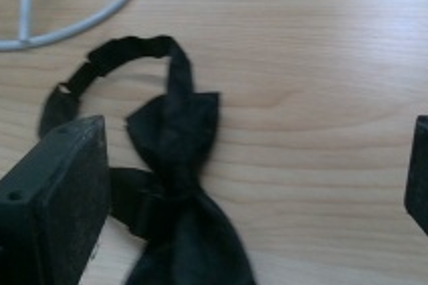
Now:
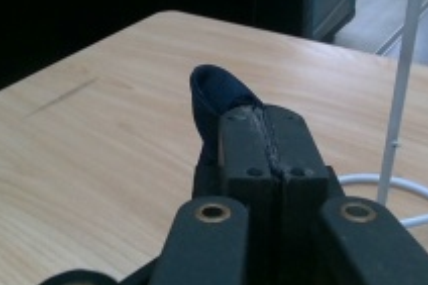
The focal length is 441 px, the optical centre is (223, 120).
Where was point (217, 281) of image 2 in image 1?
on the gripper
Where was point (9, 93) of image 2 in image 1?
out of view
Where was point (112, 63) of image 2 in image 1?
out of view
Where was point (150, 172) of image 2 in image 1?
out of view
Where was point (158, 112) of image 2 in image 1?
out of view
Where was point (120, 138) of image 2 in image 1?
out of view
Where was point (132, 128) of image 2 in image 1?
out of view
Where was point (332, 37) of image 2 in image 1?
out of view
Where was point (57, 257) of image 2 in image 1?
out of view
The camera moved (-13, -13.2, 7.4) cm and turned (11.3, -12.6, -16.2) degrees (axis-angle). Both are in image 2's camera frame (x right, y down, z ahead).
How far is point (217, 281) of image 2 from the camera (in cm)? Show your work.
Match in image 1: it moves with the camera, so can't triangulate
Depth by eye ≈ 5.6 cm
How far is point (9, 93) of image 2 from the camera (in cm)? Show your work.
Match in image 1: out of view, so can't triangulate
Depth by eye ≈ 46.7 cm
